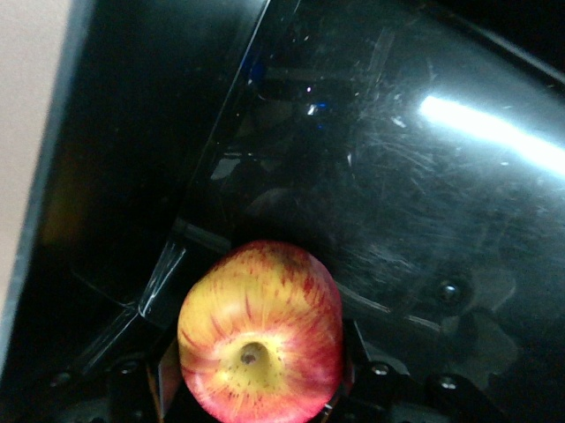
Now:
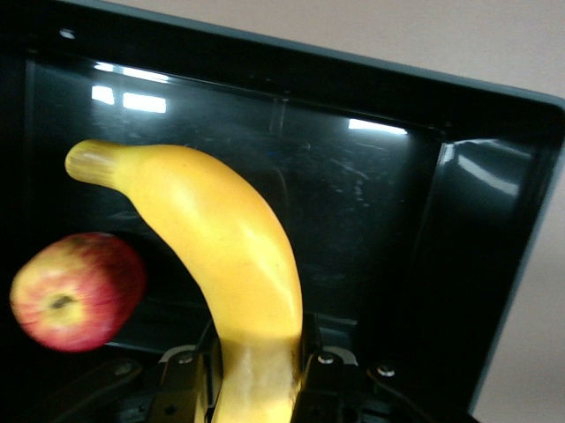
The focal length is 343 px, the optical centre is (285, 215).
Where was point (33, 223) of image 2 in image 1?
[201, 194]
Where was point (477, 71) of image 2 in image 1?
out of view
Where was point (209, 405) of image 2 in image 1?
on the gripper
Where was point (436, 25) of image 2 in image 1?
out of view
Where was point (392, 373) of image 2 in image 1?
on the gripper
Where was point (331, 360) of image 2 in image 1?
on the gripper
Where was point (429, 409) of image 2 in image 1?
on the gripper
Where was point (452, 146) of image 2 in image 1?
out of view
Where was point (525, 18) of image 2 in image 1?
out of view
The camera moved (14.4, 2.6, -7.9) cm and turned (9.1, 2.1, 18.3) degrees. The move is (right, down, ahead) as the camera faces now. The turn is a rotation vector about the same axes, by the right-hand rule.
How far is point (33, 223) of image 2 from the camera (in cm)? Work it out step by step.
In image 1: (201, 194)
Lens distortion: small
With the camera's turn undone = (201, 194) rotated by (-9.1, -2.1, -18.3) degrees = (193, 278)
Shift in x = 193 - 33 = 160 px
Pixels from centre = 193 - 285 = -92 px
Depth = (focal length * move right - pixels from centre * move ahead) / shift = (343 * 14.4 - (-92) * (-7.9)) / 160 = (4939.2 - 726.8) / 160 = 4212.4 / 160 = 26.3 cm
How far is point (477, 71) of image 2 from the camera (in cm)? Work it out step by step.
In image 1: out of view, so can't triangulate
Depth ≈ 23.8 cm
